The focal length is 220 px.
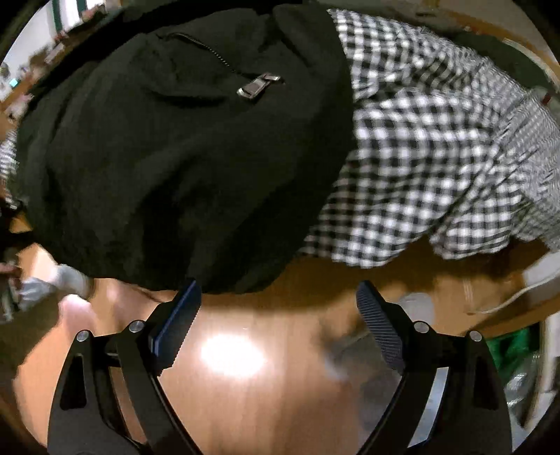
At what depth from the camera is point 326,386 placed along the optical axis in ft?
0.997

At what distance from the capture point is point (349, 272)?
16.50 inches

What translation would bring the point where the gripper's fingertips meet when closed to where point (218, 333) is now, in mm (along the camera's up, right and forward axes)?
(-174, -119, 247)

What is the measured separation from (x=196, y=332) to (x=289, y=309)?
19.7cm

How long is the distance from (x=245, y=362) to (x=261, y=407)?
0.100m

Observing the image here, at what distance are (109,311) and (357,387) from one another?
602 millimetres

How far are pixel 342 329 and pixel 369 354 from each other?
7.6 centimetres

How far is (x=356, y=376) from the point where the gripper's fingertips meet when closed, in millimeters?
331

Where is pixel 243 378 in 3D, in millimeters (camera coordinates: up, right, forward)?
(-285, -65, 324)

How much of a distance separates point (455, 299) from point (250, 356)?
1.533ft

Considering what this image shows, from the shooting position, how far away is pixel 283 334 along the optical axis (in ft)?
1.204

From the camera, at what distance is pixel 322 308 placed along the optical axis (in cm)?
38.7

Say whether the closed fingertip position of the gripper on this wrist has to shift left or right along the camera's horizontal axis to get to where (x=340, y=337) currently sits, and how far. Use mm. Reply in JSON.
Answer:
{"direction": "right", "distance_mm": 117}

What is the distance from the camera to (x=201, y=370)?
334 mm

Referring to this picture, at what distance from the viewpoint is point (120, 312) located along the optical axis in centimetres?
40.0

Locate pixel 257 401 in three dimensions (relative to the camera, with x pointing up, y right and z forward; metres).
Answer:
(-0.323, -0.039, 0.298)

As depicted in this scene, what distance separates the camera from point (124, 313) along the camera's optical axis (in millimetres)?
399

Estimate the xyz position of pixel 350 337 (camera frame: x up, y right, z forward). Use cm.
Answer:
(-21.0, 13.7, 34.9)

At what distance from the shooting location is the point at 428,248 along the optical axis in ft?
1.377

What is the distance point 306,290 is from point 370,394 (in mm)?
254

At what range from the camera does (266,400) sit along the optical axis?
11.74 inches
